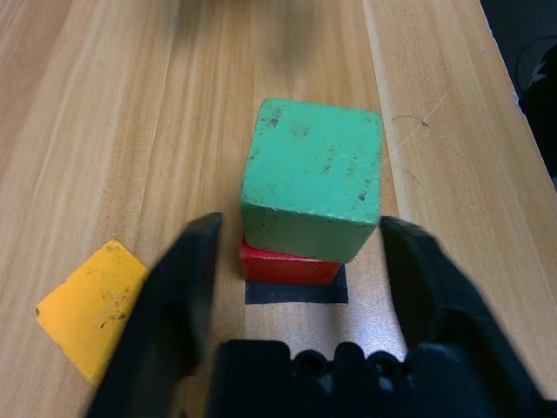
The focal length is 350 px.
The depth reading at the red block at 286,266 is 0.14 m.
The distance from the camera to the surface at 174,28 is 0.25 m.
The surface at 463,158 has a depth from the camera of 0.20 m.
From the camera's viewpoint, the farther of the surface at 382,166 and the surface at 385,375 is the surface at 382,166.
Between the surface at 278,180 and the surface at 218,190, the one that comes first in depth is the surface at 278,180.
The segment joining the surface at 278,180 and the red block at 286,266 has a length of 0.06 m.
